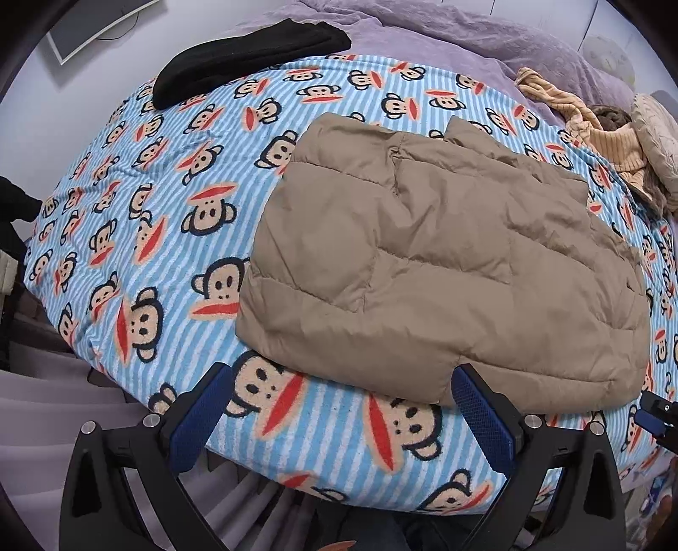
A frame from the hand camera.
Looking at point (215,119) and point (347,222), the one further back is point (215,119).
The distance of point (320,467) from point (290,388) is about 74 mm.
distance from point (229,84) to point (347,222) is roughly 480 mm
The distance from the camera to point (229,84) is 384 mm.
Measured from the camera, the closer of point (430,309) and point (260,326) is point (430,309).
Along the camera's viewing axis, point (290,388) is 206 mm out.
The picture puts point (320,467) at a depth of 181 mm.
